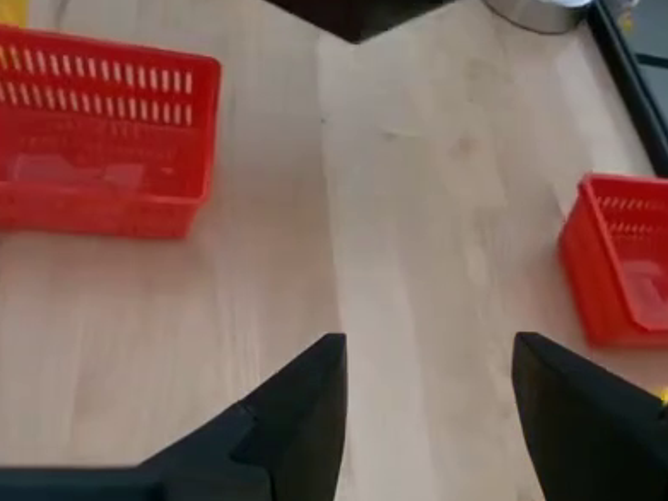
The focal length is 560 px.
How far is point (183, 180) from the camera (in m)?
0.355
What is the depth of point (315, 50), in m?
0.454
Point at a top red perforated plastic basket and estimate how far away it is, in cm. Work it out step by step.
Location: (50, 134)
Edges: (31, 228), (59, 35)
Span in the image = √((59 - 31)² + (228 - 35)²) = 195 px
Physical span ≈ 11.5 cm
Depth = focal length × physical span / span in the image = 560 × 11.5 / 195 = 33.0 cm
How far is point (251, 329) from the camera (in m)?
0.321
